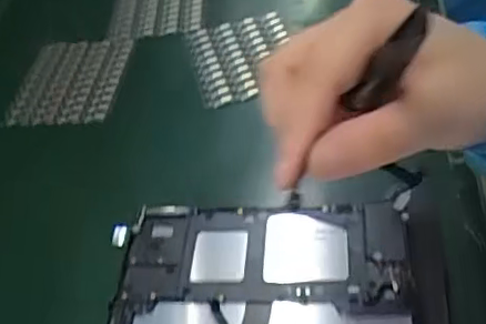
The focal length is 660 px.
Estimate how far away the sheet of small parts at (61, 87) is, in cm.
51.3
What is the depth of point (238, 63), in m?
0.505
